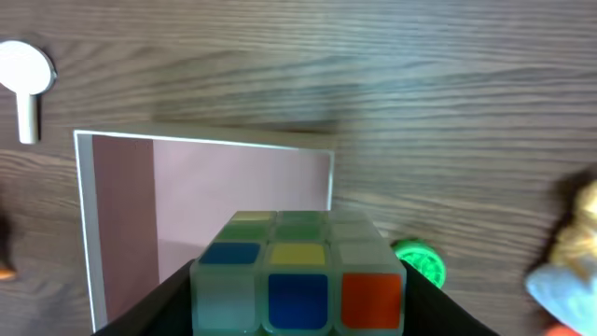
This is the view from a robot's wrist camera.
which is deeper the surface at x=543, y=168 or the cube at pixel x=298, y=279 The farther one is the surface at x=543, y=168.
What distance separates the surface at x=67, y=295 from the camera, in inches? Maybe 14.7 inches.
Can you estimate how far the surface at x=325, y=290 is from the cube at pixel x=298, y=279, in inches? Roughly 0.3 inches in a straight line.
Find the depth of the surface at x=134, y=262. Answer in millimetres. Maybe 300 millimetres.
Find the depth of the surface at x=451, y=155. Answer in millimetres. Maybe 271 millimetres.
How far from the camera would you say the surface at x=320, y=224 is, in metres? The depth is 0.117 metres.
